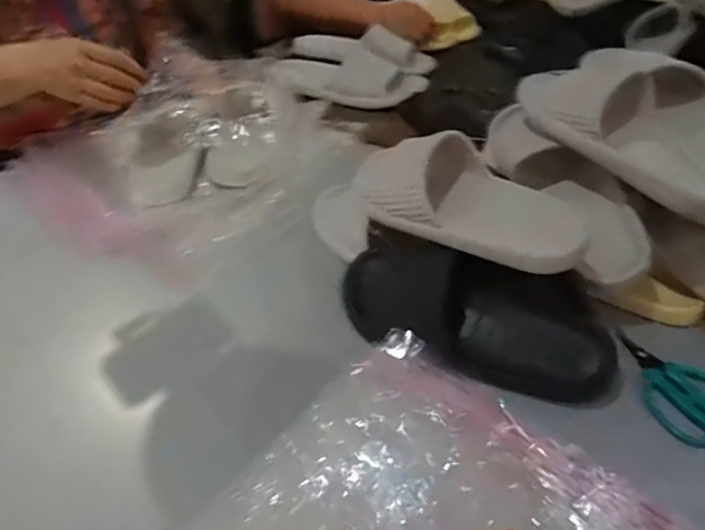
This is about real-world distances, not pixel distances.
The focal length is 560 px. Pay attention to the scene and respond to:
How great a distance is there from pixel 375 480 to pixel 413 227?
0.24m

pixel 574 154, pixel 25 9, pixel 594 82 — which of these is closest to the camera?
pixel 574 154

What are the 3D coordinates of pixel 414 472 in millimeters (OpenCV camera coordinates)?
(52, 174, 468)

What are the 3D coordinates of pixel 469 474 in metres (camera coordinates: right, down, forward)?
(0.097, 0.172, 0.460)

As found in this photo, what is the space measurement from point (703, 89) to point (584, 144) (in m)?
0.18

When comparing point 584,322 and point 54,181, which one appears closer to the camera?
point 584,322

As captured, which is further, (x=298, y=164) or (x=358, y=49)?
(x=358, y=49)

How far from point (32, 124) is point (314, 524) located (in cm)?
93.9

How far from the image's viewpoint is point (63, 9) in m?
1.01

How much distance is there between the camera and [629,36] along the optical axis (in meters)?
1.26

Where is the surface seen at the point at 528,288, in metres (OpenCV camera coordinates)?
(0.172, 0.023, 0.545)

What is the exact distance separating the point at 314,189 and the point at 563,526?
49.0 cm

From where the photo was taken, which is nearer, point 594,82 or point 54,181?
point 594,82

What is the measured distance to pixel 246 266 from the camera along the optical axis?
75.0 centimetres

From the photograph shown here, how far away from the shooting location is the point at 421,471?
0.47 metres

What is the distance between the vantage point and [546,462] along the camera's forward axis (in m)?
0.47

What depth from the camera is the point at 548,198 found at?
563mm

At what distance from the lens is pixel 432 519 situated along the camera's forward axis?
44.3 cm

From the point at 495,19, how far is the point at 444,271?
2.947ft

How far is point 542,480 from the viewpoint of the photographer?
0.47 m

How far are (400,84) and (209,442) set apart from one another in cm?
71.4

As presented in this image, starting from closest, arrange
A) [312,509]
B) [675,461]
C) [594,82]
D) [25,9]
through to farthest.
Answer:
1. [312,509]
2. [675,461]
3. [594,82]
4. [25,9]

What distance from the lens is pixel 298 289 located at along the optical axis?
2.125ft
